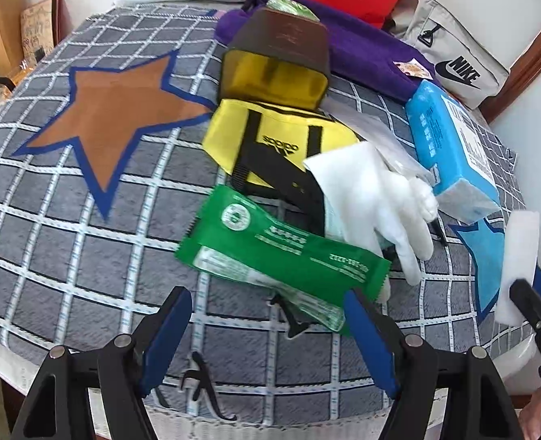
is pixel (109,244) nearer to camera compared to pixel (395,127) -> yes
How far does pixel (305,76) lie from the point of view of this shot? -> 15.4 cm
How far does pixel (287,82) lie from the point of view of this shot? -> 16.2 cm
